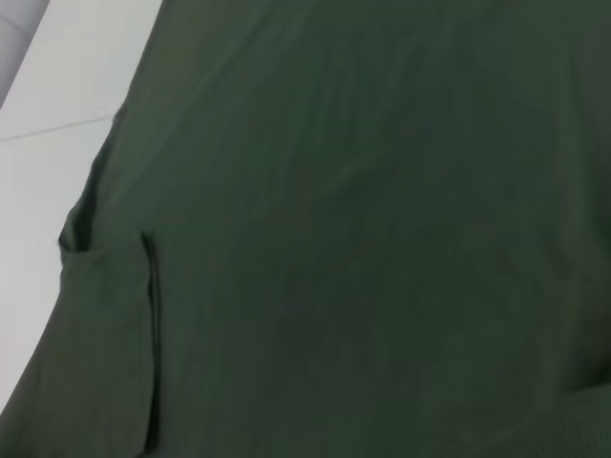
Range to point (419, 173) (meters)? 0.359
I need to know if point (126, 164) is closer than 1 metre to the camera. yep
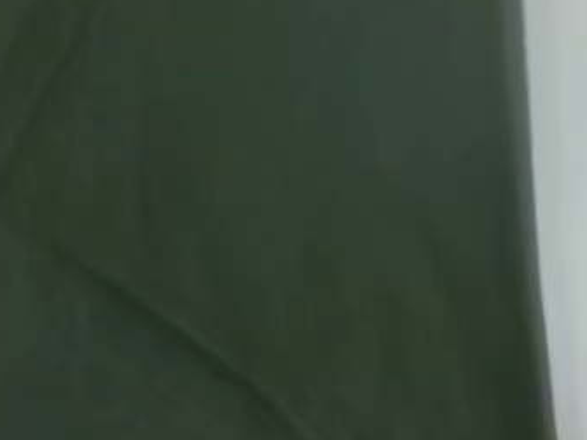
Range to point (403, 9) (meters)? 0.253
I need to know if point (221, 346) is closer than 0.1 metres to the camera. nope
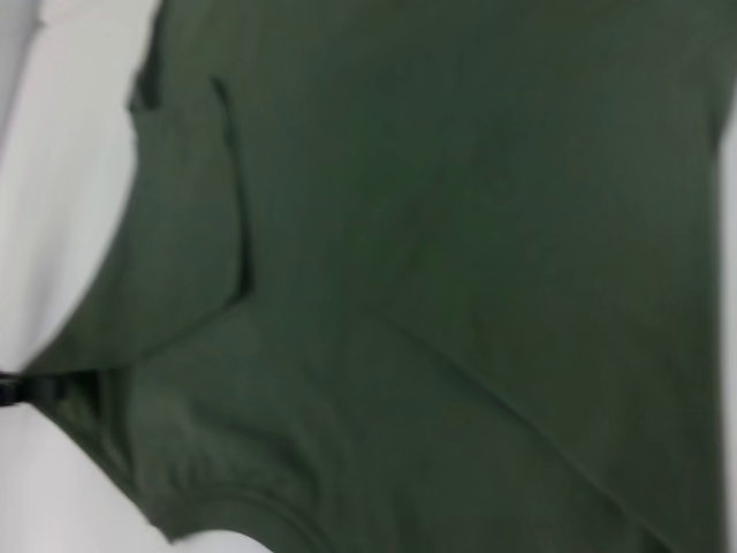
Range to point (61, 287) (meters)? 0.626
I need to know if point (248, 257) is closer than 0.3 metres to the camera. nope
